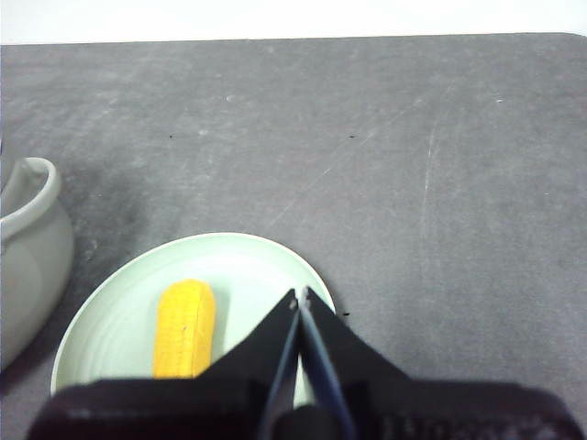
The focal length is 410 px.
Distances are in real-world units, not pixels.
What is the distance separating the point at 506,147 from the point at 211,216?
339 mm

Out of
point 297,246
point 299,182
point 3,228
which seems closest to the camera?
point 3,228

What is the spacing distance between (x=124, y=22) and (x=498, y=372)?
2.548 feet

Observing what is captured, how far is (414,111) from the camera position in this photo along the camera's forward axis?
0.538m

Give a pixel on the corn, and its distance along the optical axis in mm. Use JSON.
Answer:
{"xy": [184, 326], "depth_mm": 289}

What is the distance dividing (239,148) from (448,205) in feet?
0.822

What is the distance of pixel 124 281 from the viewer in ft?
1.134

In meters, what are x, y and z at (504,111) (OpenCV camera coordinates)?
(0.256, -0.135, 0.523)

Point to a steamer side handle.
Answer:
(27, 196)

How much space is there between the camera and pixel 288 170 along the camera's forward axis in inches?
18.47

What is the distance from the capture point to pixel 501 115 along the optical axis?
518 mm

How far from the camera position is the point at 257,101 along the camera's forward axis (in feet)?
1.900

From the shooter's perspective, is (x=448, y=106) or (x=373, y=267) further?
(x=448, y=106)

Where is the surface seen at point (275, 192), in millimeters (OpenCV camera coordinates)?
(-27, -28, 444)

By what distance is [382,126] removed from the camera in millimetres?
519

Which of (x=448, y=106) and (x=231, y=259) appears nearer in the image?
(x=231, y=259)

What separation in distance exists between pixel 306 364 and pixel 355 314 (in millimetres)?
231

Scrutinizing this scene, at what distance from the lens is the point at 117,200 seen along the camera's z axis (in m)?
0.450

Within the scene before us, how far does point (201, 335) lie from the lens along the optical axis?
292mm

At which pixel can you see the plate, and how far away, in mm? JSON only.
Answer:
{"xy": [111, 321], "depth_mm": 331}
